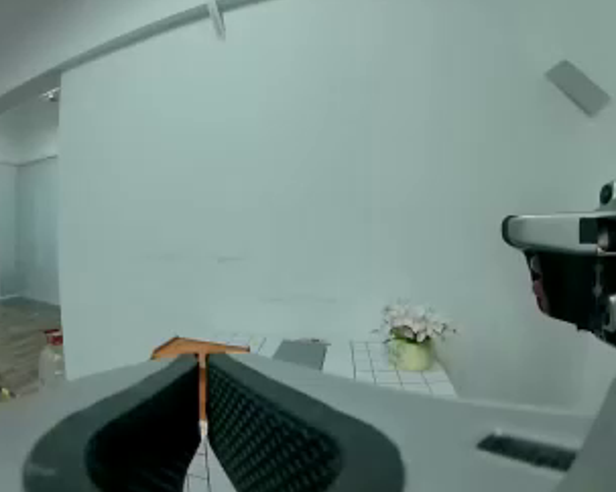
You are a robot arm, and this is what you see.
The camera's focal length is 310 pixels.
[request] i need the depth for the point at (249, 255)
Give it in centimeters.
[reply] 117.7 centimeters
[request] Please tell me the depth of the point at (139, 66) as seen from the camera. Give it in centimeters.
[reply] 115.9 centimeters
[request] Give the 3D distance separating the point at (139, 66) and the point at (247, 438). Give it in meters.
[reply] 1.607 meters
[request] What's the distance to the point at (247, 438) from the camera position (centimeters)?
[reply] 8.6 centimeters
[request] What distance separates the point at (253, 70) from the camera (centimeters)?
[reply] 111.4 centimeters
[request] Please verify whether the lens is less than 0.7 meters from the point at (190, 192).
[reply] nope
